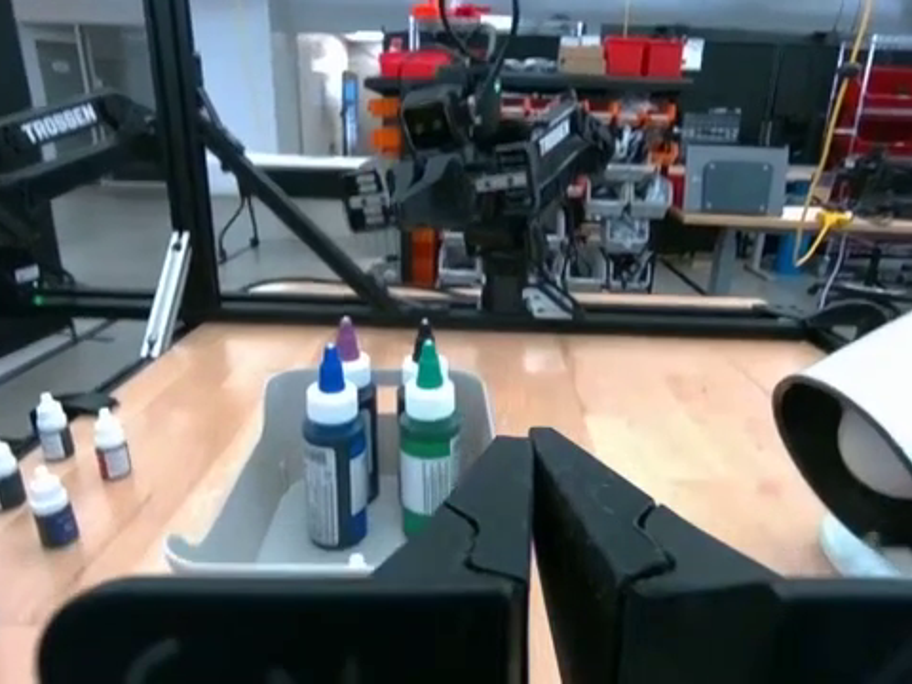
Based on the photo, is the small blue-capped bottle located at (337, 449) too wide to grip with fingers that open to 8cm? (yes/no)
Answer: no
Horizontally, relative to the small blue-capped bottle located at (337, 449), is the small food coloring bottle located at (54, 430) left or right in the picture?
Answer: left
